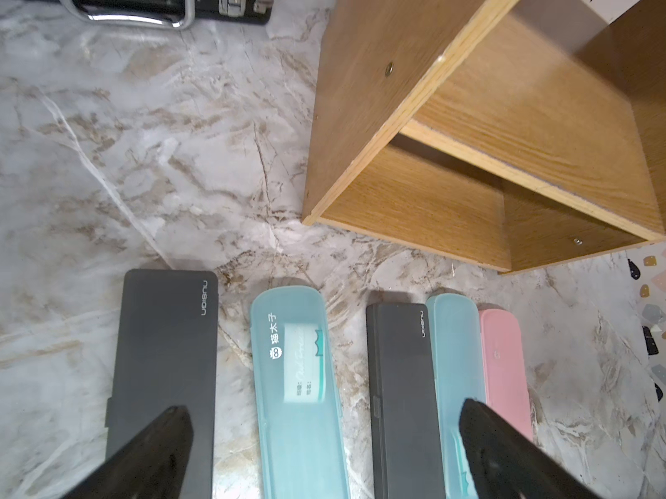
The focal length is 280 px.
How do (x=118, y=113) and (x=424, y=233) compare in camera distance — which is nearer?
(x=118, y=113)

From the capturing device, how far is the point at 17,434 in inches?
7.15

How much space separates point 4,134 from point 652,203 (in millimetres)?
575

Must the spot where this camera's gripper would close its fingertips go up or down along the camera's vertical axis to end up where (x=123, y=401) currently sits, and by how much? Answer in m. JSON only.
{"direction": "down", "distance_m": 0.046}

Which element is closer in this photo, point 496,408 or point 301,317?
point 301,317

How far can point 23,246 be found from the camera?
8.23 inches

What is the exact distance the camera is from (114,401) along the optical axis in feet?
0.614

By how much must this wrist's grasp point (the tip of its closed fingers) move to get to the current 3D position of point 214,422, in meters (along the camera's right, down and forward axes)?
(-0.091, 0.074, 0.120)

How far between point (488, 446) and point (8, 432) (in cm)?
29.2

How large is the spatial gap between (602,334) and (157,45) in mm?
764

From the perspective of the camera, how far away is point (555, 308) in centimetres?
45.9

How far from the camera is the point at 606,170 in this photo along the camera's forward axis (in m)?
0.252

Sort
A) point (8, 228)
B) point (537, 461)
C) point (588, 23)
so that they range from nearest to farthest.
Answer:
point (537, 461)
point (8, 228)
point (588, 23)

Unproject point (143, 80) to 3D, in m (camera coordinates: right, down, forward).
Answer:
(-0.189, -0.158, 0.280)

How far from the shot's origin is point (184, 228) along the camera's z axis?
26.0 centimetres

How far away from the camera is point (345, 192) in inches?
12.56

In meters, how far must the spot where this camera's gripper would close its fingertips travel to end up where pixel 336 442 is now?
0.193

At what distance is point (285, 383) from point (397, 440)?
0.123 meters

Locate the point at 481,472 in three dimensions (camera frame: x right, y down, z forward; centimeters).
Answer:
(4.4, 6.2, 8.2)

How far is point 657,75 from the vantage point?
0.304 metres

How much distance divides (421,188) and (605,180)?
0.170 meters

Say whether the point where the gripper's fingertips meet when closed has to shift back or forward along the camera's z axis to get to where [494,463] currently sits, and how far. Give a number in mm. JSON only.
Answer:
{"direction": "back", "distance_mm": 18}

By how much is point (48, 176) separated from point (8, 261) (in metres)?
0.070

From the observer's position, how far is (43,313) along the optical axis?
0.668ft

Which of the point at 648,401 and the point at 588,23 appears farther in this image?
the point at 648,401

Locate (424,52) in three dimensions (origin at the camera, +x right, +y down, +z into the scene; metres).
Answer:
(0.046, -0.092, 0.145)

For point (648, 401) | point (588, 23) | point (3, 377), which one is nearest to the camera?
point (3, 377)
